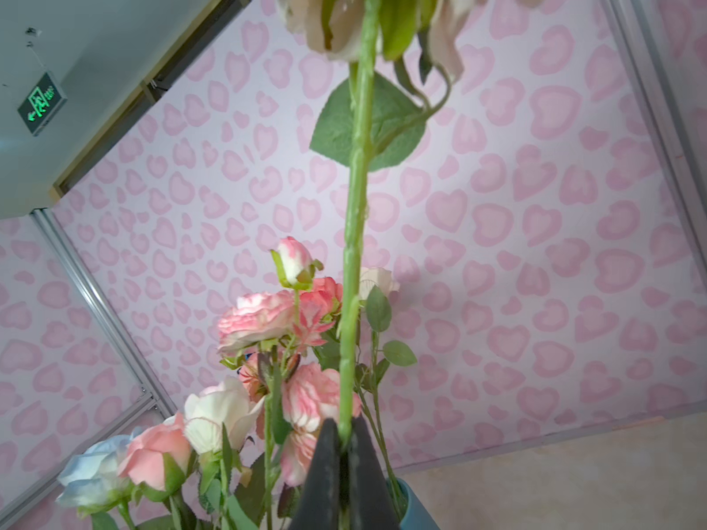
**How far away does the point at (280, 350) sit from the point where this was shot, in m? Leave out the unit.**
0.208

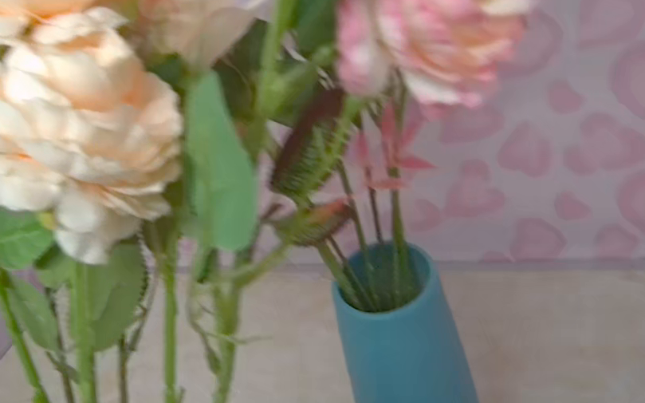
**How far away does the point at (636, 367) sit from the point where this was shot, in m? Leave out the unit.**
0.536

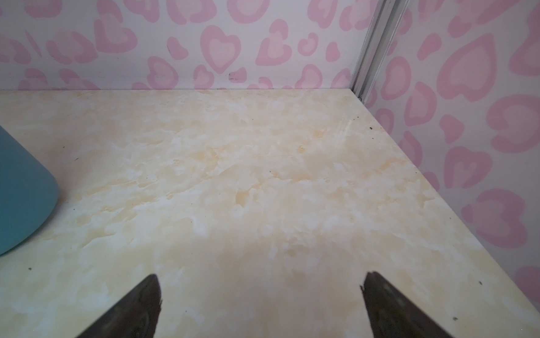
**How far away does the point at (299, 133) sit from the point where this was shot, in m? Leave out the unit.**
0.319

